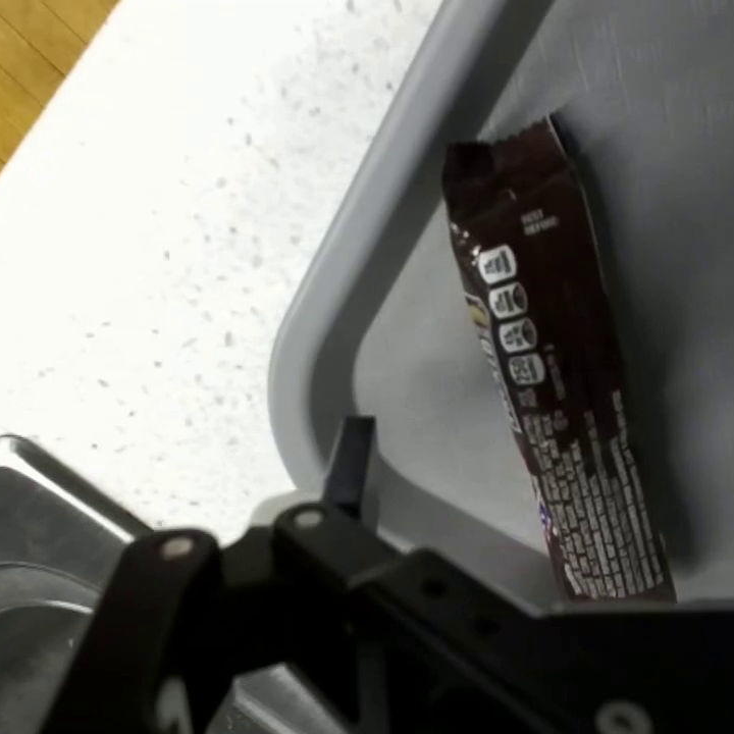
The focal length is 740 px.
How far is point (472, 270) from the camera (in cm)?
16.4
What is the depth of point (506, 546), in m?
0.225
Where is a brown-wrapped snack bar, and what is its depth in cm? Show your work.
Location: (558, 377)
Edge pixels: (496, 385), (622, 357)
Apparent size = √((622 - 496)² + (385 - 357)²) = 129 px
True size ≈ 3.0 cm
Distance = focal length × true size / apparent size = 740 × 3.0 / 129 = 17.2 cm
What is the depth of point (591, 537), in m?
0.188
